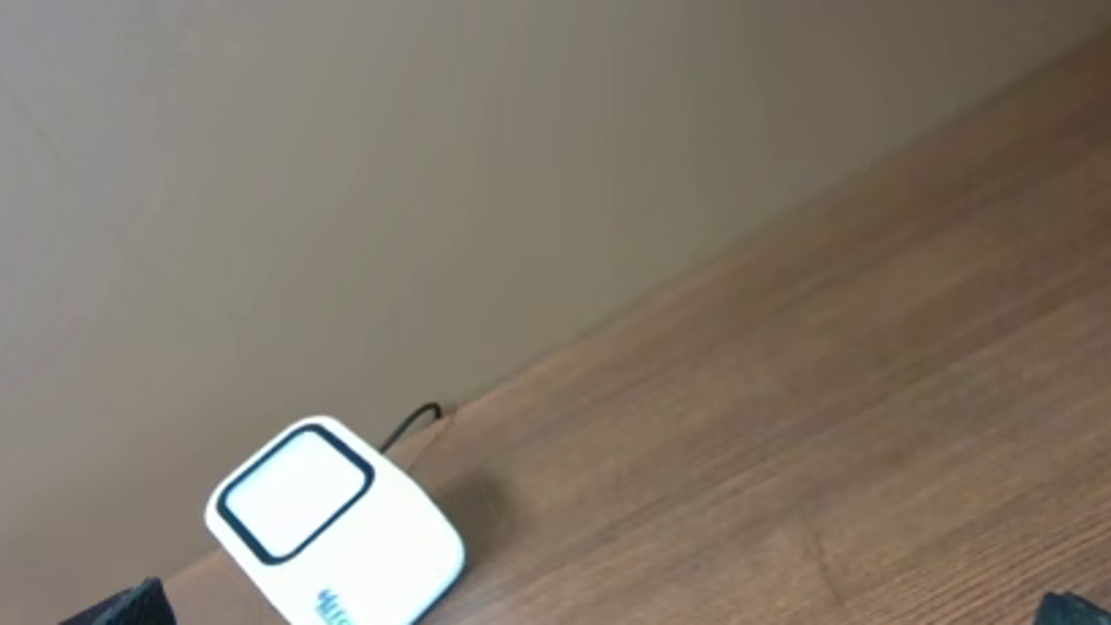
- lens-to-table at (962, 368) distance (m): 0.40
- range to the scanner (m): 0.44
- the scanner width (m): 0.09
